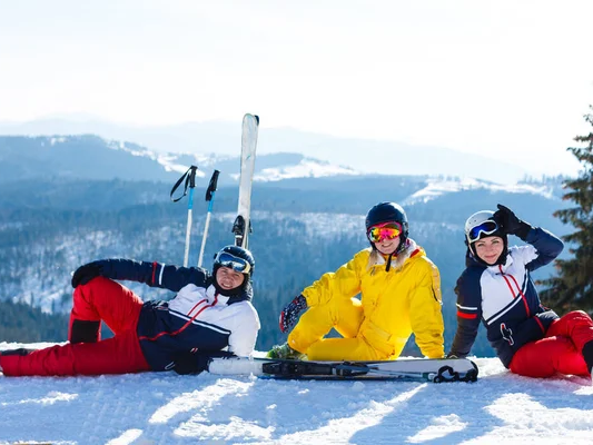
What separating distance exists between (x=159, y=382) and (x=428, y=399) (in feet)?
6.12

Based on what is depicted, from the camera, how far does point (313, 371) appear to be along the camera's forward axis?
15.0ft

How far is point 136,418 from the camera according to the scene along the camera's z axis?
3.49 meters

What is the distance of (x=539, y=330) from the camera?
462 cm

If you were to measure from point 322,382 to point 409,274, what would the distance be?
1.05 m

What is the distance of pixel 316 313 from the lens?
4.84m

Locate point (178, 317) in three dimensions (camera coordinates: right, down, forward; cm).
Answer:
(-88, 71, 455)

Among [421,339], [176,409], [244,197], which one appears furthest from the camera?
[244,197]

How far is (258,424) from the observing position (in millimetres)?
3444

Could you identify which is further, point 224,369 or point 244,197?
point 244,197

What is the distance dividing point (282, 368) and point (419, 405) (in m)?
1.15

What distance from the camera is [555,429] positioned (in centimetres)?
327

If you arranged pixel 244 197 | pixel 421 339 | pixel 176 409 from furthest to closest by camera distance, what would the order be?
pixel 244 197 → pixel 421 339 → pixel 176 409

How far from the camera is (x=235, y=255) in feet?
15.3

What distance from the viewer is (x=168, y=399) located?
154 inches

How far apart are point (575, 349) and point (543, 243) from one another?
800 mm

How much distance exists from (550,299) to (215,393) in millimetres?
12549

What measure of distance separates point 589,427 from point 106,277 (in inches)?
132

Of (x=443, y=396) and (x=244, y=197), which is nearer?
(x=443, y=396)

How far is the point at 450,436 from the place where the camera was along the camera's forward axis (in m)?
3.23

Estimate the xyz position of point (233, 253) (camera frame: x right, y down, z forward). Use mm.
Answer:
(-487, 235, 4670)

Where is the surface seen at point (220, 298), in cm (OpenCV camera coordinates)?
(-57, 58, 460)

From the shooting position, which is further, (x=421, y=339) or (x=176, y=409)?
(x=421, y=339)
